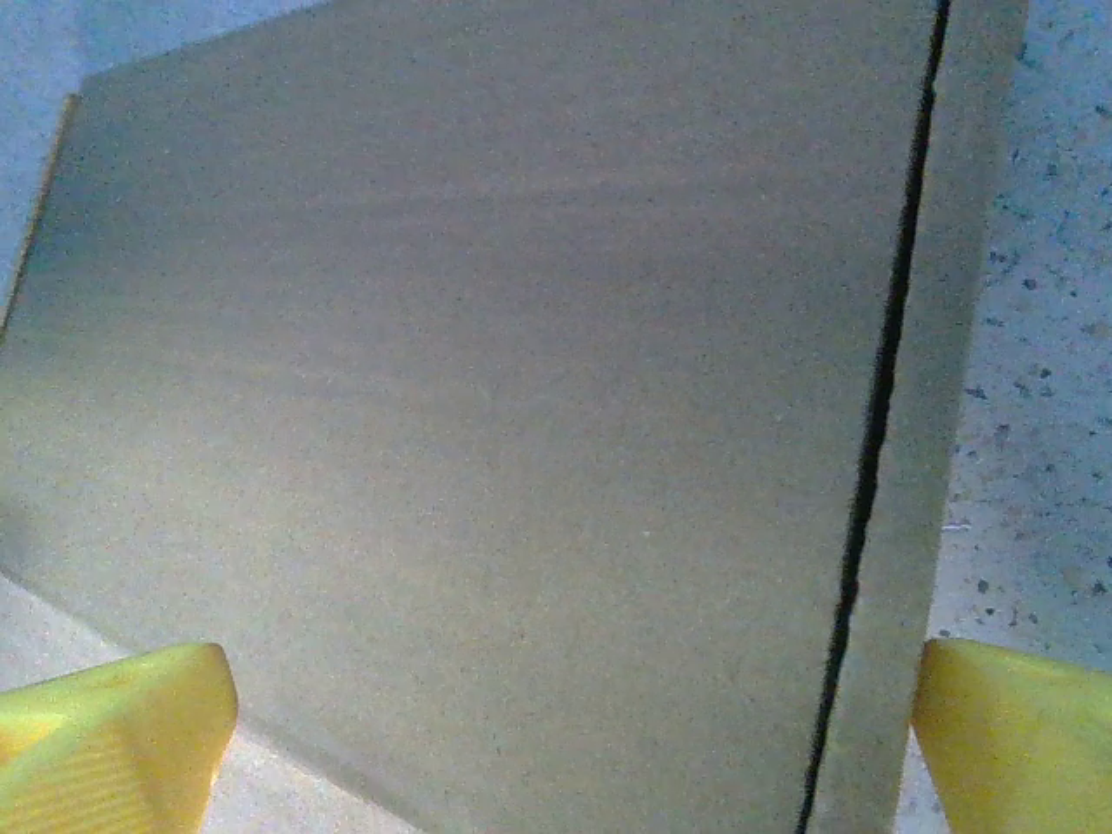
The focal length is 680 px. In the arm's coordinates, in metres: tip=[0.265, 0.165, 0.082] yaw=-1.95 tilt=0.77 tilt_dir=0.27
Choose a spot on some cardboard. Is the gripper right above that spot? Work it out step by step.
Cardboard: pixel (449, 348)
Spot straight below the gripper: (645, 645)
Offset right in the image: about -0.052 m
Offset up in the image: about 0.061 m
Image right, in the arm's axes = (cos(yaw), sin(yaw)) = (cos(-1.95), sin(-1.95)) = (-0.370, -0.929)
Image up, in the arm's axes = (-sin(yaw), cos(yaw)) = (0.929, -0.370)
Move = offset right * image right + offset up * image up = -0.052 * (-0.370, -0.929) + 0.061 * (0.929, -0.370) = (0.076, 0.026) m
New position = tip + move = (0.265, 0.165) + (0.076, 0.026) = (0.341, 0.191) m
Distance to move = sqrt(0.076^2 + 0.026^2) = 0.080 m
Lined up (within 0.02 m)? 0.080 >= 0.02, so no
